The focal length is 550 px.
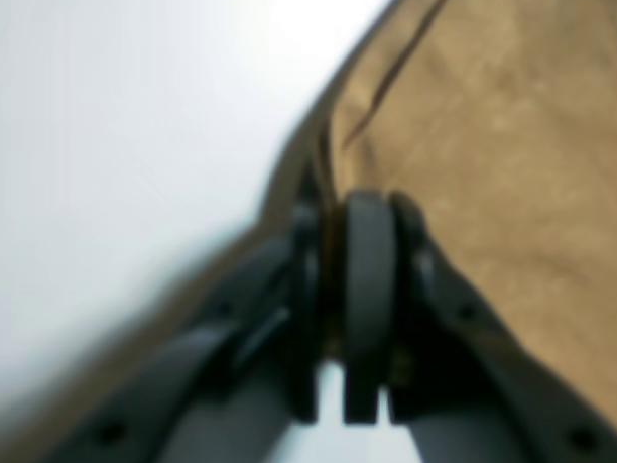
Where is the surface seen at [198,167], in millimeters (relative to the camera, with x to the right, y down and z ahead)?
(-22, -12, 112)

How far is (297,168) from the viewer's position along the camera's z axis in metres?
0.120

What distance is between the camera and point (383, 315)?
0.316 ft

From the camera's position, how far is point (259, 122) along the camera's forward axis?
0.115 meters

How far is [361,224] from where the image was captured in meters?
0.101

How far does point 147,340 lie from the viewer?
113mm

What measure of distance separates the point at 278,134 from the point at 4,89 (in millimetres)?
50

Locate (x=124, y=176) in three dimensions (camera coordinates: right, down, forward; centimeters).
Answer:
(-3.5, -1.0, 10.7)

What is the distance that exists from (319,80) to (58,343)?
7.5 centimetres

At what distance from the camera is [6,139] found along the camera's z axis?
0.100 metres

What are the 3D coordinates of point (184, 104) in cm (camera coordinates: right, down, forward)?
(-2.4, -2.4, 10.9)

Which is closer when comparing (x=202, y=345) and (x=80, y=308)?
(x=202, y=345)

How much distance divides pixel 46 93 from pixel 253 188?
41mm

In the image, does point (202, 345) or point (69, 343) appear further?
point (69, 343)

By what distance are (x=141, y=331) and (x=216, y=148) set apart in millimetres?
40

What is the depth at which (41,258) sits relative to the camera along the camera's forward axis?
0.104 m

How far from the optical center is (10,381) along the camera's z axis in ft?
0.347

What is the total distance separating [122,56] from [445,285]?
7.1cm

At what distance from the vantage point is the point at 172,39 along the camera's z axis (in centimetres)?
10.7
